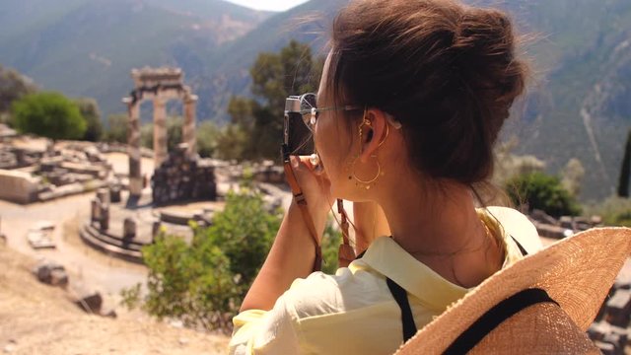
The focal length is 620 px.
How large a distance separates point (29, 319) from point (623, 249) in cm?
573

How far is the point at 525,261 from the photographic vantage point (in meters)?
1.17

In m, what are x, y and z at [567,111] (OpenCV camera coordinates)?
(20.18, -5.25, 49.94)

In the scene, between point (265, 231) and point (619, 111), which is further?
point (619, 111)

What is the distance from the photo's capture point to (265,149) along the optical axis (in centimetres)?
2917

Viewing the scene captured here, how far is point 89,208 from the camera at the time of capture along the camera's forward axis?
67.9ft

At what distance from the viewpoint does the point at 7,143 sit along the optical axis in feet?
108

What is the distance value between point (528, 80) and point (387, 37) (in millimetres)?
439

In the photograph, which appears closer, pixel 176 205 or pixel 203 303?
pixel 203 303

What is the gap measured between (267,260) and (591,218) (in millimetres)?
20971

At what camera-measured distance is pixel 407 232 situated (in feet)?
4.73

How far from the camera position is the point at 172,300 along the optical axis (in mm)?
8141

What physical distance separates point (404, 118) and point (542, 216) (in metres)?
19.6

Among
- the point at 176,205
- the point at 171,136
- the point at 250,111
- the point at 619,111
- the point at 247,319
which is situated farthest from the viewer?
the point at 619,111

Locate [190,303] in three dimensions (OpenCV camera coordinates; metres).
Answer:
(-1.61, 1.63, 8.06)

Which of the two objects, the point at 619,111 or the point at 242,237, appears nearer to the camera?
the point at 242,237

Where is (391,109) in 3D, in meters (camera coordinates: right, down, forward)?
(0.16, -0.14, 1.34)

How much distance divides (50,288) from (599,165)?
1609 inches

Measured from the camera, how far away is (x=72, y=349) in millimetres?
5109

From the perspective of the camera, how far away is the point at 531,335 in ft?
3.99

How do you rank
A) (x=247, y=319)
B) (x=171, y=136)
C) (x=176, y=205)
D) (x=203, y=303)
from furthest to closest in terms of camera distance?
(x=171, y=136)
(x=176, y=205)
(x=203, y=303)
(x=247, y=319)

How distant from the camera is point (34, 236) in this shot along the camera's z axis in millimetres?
16344

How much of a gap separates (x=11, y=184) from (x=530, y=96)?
2202 cm
